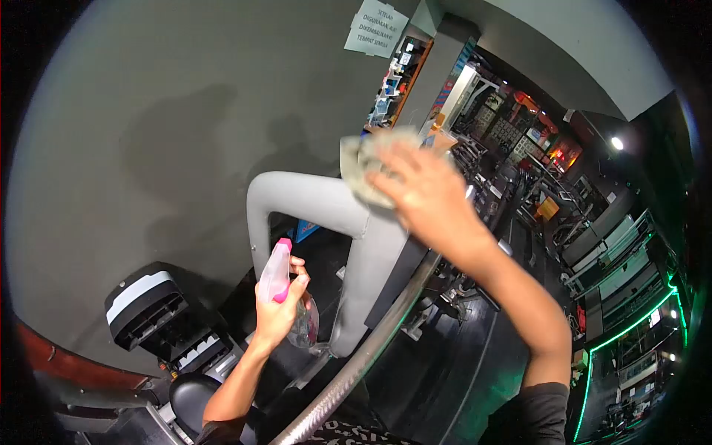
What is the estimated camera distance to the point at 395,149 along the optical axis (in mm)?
243

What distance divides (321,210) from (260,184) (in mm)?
253

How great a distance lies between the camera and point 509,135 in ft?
17.30

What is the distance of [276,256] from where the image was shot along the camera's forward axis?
268 millimetres

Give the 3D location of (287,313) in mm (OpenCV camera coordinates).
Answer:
(-83, 100, 265)

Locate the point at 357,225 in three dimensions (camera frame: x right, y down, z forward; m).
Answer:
(0.007, -0.015, 0.398)

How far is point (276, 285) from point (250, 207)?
507 mm

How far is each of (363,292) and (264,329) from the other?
277mm

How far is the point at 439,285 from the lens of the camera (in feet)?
1.32

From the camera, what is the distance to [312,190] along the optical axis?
45.0 centimetres

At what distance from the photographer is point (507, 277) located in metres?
0.22

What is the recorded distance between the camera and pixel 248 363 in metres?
0.26

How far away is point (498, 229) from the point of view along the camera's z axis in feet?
3.78

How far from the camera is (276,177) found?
1.742 ft

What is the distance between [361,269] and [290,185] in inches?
9.66

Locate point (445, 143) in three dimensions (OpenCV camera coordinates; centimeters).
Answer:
(95.6, -93.7, 211.1)
